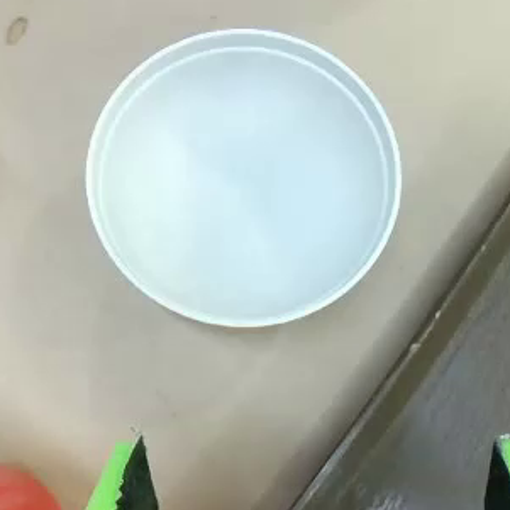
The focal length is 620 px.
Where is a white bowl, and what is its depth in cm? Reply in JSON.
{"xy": [243, 160], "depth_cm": 26.2}
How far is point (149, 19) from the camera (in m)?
0.268
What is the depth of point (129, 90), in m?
0.216
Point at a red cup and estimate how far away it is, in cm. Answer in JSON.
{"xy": [17, 502], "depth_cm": 17.8}
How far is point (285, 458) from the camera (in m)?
0.245
